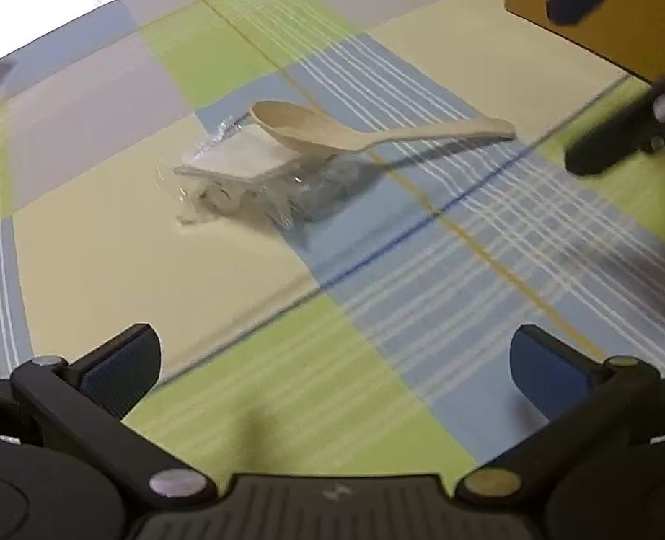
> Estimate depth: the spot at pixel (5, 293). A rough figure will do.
Relative to the camera, the spot at pixel (5, 293) sits at a depth of 273 mm.
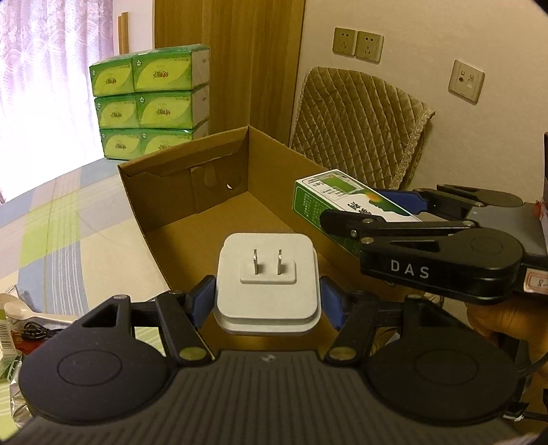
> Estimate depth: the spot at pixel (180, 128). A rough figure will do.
Relative to the camera, the spot at pixel (180, 128) sits at a depth of 462 mm.
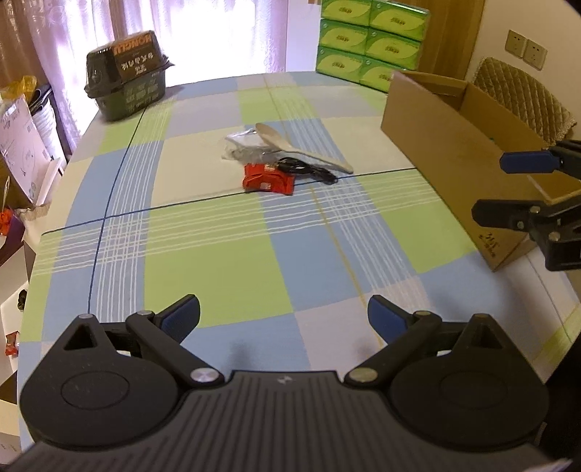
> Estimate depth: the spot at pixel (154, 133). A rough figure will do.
Relative to the camera, the spot at pixel (154, 133) sits at a depth of 437 mm.
